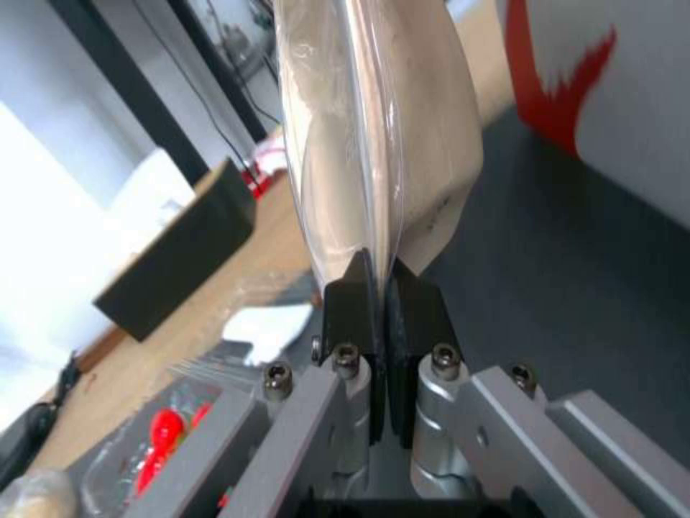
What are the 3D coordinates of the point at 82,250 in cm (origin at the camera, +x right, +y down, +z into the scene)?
(-40.0, -1.0, 52.8)

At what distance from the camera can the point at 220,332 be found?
0.39 m

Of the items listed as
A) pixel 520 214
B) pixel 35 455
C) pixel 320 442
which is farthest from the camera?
pixel 35 455

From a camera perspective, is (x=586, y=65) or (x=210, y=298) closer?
(x=586, y=65)

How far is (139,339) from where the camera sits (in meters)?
0.52

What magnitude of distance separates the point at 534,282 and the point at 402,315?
0.12 m

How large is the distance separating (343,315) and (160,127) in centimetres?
66.6

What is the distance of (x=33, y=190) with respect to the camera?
487mm

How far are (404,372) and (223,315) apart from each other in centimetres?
35.4

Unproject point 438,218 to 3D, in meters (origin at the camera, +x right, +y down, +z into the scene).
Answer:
(0.042, -0.014, 0.154)

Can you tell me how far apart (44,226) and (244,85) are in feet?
3.29

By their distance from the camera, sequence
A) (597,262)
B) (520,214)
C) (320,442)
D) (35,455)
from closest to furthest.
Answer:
(320,442)
(597,262)
(520,214)
(35,455)

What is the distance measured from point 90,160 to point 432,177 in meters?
0.64

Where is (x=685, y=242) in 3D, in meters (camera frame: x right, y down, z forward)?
(0.160, -0.006, 0.161)

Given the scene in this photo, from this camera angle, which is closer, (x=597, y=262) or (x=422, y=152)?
(x=422, y=152)

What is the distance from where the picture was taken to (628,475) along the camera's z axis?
0.06 metres

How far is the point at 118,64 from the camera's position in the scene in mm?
593

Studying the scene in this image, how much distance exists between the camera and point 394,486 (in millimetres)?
180

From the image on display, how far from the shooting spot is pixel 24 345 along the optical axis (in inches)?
24.93

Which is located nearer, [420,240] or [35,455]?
[420,240]

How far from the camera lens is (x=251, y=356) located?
0.31 meters

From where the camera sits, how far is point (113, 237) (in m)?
0.51

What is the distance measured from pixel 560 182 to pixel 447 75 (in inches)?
4.93
